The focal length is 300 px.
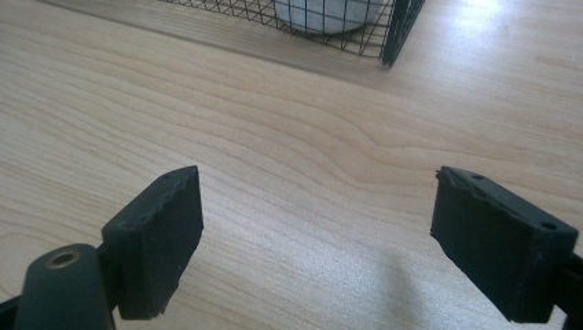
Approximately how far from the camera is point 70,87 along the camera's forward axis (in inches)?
7.89

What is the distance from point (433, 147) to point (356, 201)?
0.174 ft

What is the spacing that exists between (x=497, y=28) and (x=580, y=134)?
3.82 inches

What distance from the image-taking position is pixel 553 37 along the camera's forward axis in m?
0.20

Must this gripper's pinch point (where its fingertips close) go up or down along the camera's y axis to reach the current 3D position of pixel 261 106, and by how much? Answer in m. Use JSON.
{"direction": "up", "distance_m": 0.041}

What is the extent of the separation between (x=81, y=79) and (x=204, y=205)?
143 millimetres

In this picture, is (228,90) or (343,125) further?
(228,90)

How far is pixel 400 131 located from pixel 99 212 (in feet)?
0.52

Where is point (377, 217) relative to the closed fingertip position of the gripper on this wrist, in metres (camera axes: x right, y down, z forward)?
(0.030, 0.018, 0.023)

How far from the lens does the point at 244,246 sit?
0.13 meters

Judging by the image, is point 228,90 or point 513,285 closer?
point 513,285

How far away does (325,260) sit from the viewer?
0.413ft

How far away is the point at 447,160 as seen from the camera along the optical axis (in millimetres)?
151

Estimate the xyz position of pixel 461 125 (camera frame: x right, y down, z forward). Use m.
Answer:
(0.093, -0.021, 0.163)

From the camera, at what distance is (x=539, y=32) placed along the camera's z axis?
0.20 meters

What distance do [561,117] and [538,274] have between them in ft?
0.47

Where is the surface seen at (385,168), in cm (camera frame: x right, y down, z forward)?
(4.7, 0.2, 15.0)

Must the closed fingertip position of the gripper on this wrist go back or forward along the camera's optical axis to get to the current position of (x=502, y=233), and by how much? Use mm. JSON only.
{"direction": "back", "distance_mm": 43}

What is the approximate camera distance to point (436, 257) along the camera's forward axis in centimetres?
12.4

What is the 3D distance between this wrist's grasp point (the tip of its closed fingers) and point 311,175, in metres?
0.04

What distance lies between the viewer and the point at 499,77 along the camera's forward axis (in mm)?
181

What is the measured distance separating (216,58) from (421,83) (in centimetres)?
13.6

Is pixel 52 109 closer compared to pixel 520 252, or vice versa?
pixel 520 252

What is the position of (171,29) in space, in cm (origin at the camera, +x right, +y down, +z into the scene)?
(-9.4, -10.6, 23.3)

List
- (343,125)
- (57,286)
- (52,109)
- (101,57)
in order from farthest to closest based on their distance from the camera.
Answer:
(101,57) → (52,109) → (343,125) → (57,286)

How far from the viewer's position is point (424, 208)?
13.7cm

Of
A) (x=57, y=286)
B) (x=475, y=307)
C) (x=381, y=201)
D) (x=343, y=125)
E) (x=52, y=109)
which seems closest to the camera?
(x=57, y=286)
